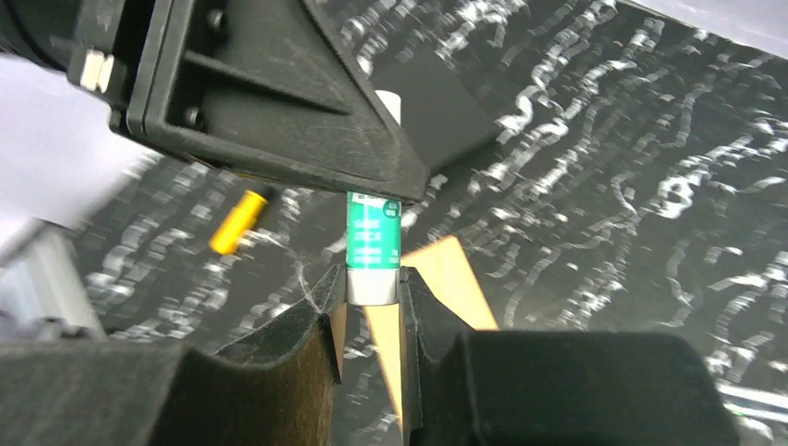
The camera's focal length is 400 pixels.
Operator: Need the green-and-white glue stick at pixel 373,211's length. Give it in cm. Leave out the unit.
Robot: 3.6
Operator: How wide must the gripper open to fit around the green-and-white glue stick at pixel 373,211? Give it in cm. Leave out the unit.
Robot: 1.8
Operator: Say the depth of the green-and-white glue stick at pixel 373,211. Give it in cm. Leave out the unit.
Robot: 13.7
